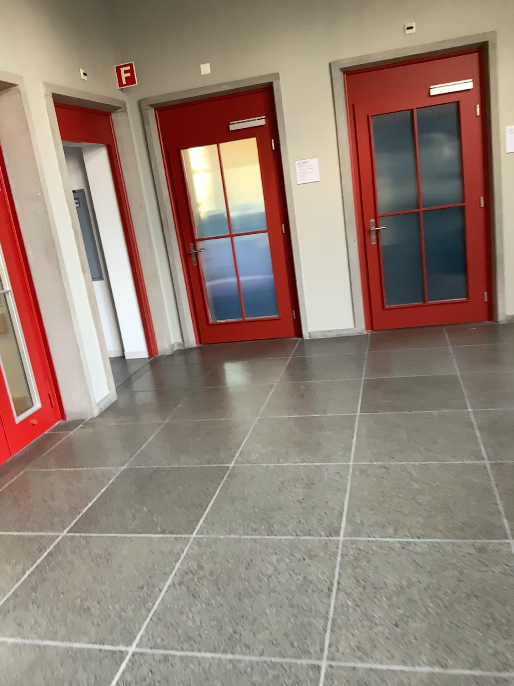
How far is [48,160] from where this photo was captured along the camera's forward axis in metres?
4.06

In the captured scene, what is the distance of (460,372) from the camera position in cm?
423

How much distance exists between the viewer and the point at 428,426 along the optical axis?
11.3 ft

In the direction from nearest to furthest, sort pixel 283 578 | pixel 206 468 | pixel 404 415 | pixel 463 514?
pixel 283 578
pixel 463 514
pixel 206 468
pixel 404 415

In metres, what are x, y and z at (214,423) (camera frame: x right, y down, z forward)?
(-0.30, 0.57, 3.95)

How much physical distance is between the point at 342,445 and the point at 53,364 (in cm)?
230

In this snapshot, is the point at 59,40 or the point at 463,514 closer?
the point at 463,514

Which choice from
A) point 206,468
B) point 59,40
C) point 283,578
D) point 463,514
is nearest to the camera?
point 283,578

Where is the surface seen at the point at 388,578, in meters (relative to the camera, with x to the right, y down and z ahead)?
(0.50, 0.92, 2.20)

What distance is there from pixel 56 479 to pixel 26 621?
1229mm

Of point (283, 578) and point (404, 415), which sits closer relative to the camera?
point (283, 578)

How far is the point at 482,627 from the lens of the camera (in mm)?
1927

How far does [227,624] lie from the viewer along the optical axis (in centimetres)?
208

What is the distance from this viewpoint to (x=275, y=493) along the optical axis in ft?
9.63

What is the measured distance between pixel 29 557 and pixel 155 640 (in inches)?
36.8

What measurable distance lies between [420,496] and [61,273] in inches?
116

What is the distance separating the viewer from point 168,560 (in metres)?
2.50

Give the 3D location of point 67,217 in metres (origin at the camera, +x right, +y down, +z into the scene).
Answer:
(-1.43, -0.93, 4.27)

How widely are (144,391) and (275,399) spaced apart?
1.22 metres

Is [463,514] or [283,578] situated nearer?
[283,578]

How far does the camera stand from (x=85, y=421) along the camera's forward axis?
432 cm

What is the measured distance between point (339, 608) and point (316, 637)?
162 mm

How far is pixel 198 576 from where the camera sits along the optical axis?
93.2 inches
